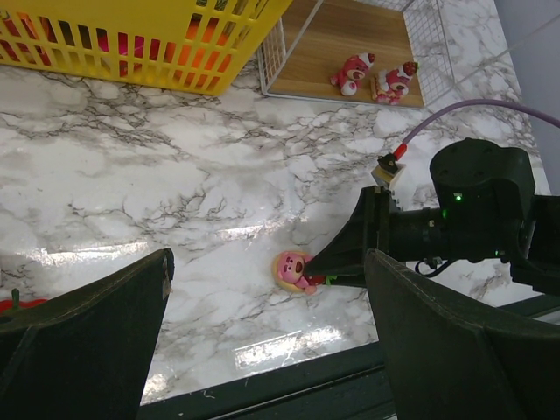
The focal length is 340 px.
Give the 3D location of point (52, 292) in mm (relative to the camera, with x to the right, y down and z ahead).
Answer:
(-235, 80, 347)

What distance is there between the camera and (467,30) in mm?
713

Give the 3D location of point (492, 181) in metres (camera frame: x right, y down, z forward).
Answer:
(0.163, -0.025, 0.264)

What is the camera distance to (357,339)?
466 mm

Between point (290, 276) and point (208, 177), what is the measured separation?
16.2cm

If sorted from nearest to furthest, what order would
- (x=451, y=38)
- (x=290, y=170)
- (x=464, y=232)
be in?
(x=464, y=232)
(x=290, y=170)
(x=451, y=38)

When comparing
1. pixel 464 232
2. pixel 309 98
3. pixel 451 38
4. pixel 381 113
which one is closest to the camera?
pixel 464 232

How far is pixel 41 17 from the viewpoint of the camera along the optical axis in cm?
30.0

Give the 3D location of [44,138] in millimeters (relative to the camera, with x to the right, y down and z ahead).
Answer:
(-263, -83, 374)

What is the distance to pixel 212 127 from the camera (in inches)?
17.77

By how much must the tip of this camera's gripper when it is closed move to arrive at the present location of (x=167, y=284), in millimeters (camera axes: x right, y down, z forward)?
(-42, 11, -4)

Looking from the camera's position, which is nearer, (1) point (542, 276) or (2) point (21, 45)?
(1) point (542, 276)

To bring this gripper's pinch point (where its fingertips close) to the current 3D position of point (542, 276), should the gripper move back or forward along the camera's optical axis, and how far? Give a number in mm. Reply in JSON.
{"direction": "forward", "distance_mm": 130}

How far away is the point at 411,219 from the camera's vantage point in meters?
0.358

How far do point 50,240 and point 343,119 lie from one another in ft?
1.387

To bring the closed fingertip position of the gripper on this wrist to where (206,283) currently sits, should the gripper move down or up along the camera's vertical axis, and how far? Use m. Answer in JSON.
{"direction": "down", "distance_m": 0.064}

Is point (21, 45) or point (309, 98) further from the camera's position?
point (309, 98)

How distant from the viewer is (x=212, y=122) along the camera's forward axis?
45.2cm

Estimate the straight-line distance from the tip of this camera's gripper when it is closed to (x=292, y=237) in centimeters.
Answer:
31.3

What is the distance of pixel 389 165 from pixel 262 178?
164mm

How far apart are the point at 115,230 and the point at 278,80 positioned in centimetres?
29.8

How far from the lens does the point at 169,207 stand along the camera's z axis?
1.341ft

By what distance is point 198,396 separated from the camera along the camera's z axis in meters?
0.379

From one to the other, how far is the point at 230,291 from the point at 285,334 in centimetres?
8.9

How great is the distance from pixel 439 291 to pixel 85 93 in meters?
0.443

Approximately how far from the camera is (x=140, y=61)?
1.193 ft

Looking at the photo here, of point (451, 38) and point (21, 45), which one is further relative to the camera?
point (451, 38)
